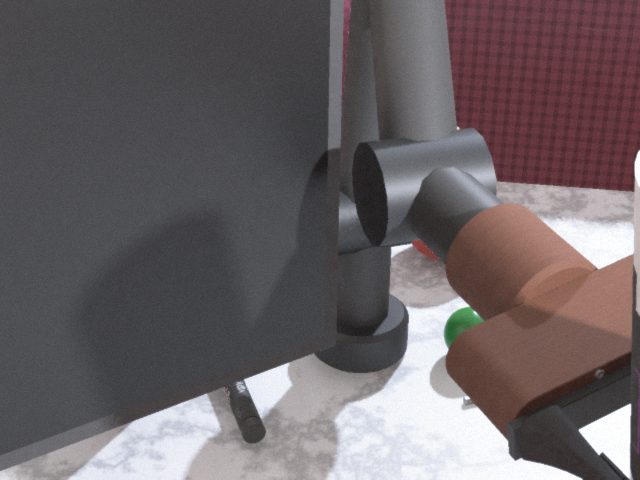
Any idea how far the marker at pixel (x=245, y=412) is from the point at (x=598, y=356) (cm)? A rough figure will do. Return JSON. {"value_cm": 39}
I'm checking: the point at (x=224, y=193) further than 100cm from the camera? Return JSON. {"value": false}
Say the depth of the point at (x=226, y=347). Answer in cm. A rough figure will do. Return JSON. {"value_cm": 73}
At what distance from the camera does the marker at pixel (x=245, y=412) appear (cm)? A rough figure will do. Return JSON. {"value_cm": 88}
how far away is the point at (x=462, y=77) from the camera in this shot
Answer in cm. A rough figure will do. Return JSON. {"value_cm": 145}
